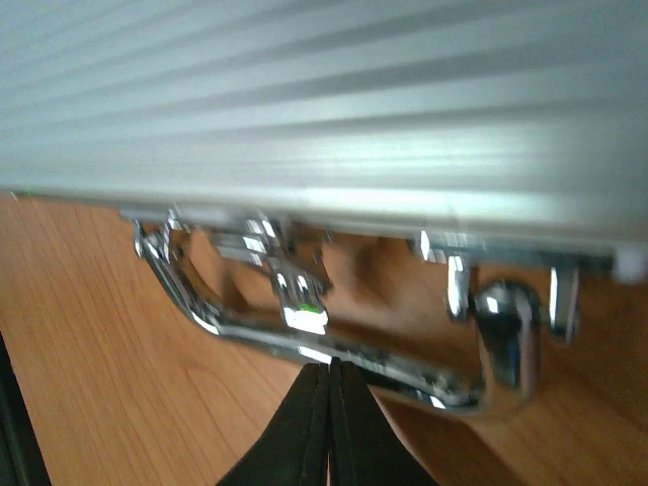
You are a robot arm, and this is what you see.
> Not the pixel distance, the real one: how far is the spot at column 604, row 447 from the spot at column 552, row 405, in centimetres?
1.1
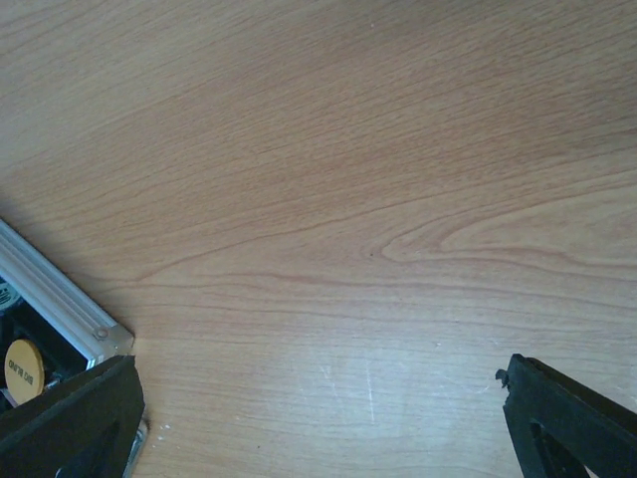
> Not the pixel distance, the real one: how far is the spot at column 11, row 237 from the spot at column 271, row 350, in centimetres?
22.4
